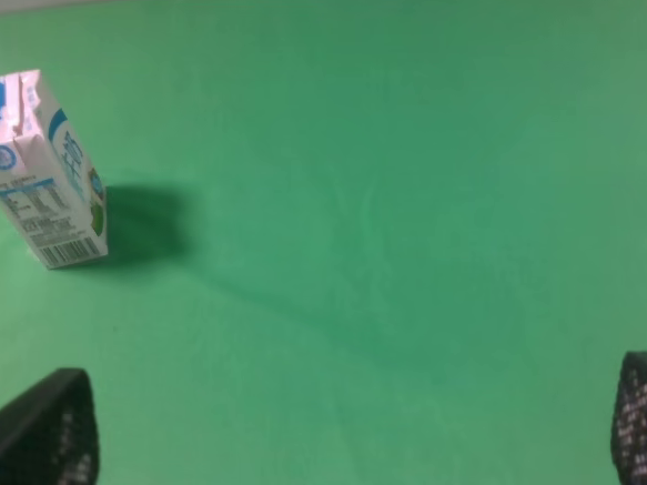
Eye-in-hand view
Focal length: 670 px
Is the carton at (31, 160) left or right of the gripper, and by how much? [mm] Reply in plain English.
I'd say 166 millimetres left.

What advance is still needed to bring the fingertips level with the carton at (31, 160)? [mm] Reply in plain English.
Around 261 millimetres to go.

